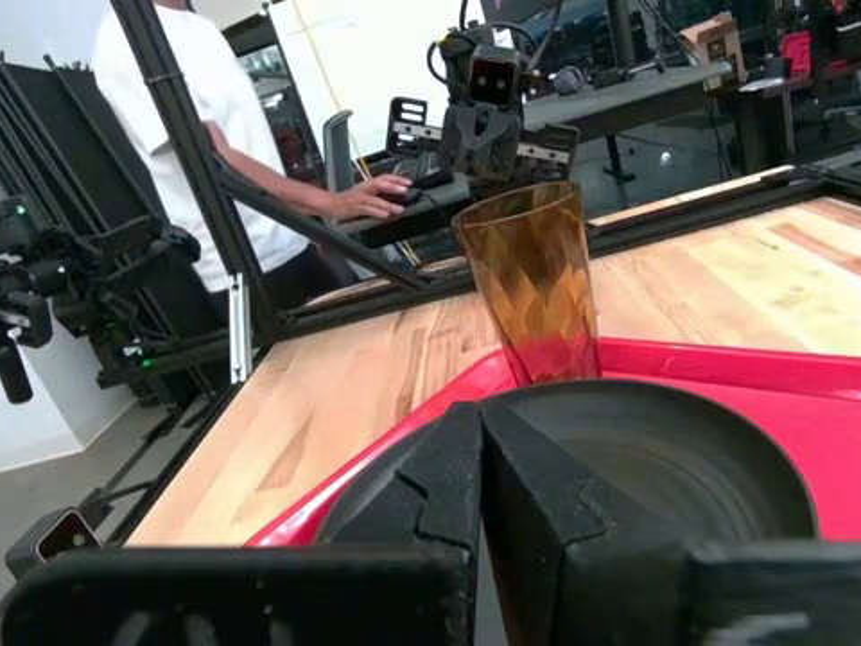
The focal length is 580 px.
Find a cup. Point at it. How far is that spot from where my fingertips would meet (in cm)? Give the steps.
Where the fingertips would meet: pixel (482, 424), depth ≈ 10.9 cm
Cup: pixel (521, 234), depth ≈ 39.9 cm
Forward = object depth - fingertip depth = 39.9 - 10.9 = 29.0 cm
Right of the fingertips ≈ 5.5 cm
Down from the fingertips ≈ -8.1 cm
Straight-line distance = √(forward² + right² + down²) = √(29.0² + 5.5² + (-8.1)²) = 30.6 cm
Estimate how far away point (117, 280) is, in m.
0.84
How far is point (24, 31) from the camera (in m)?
2.80
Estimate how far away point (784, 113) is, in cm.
251.0
